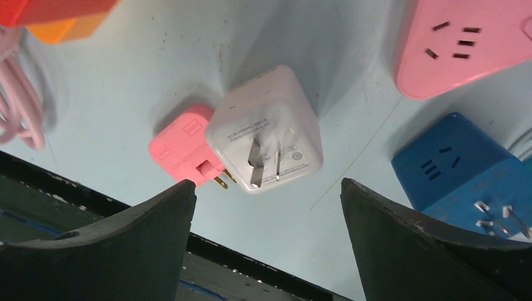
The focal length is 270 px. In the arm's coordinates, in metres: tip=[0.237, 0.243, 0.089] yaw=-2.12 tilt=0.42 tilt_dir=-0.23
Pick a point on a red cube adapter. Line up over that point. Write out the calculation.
Red cube adapter: pixel (182, 153)
Where the gripper would land: (270, 169)
Error right in the image ≈ -0.078 m
Error up in the image ≈ -0.017 m (as if seen from straight overhead; perspective puts the point's pixel above the landing spot)
Image right, in the arm's axes = (cos(yaw), sin(yaw)) = (cos(-2.12), sin(-2.12)) = (-0.522, -0.853)
Image up, in the arm's axes = (-sin(yaw), cos(yaw)) = (0.853, -0.522)
Move = error right × image right + error up × image up = -0.078 × (-0.522, -0.853) + (-0.017) × (0.853, -0.522) = (0.026, 0.075) m
Target = tip + move = (0.237, 0.243) + (0.026, 0.075) = (0.263, 0.318) m
Length of the move = √(0.026² + 0.075²) = 0.079 m
Already lined up (within 0.02 m)? 0.079 ≥ 0.02, so no
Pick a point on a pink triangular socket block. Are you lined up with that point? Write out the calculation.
Pink triangular socket block: pixel (466, 39)
Where the gripper would land: (270, 169)
Error right in the image ≈ 0.099 m
Error up in the image ≈ 0.072 m
Image right, in the arm's axes = (cos(yaw), sin(yaw)) = (cos(-2.12), sin(-2.12)) = (-0.522, -0.853)
Image up, in the arm's axes = (-sin(yaw), cos(yaw)) = (0.853, -0.522)
Move = error right × image right + error up × image up = 0.099 × (-0.522, -0.853) + 0.072 × (0.853, -0.522) = (0.010, -0.122) m
Target = tip + move = (0.237, 0.243) + (0.010, -0.122) = (0.247, 0.121) m
Length of the move = √(0.010² + (-0.122)²) = 0.122 m
Lined up (within 0.02 m)? 0.122 ≥ 0.02, so no
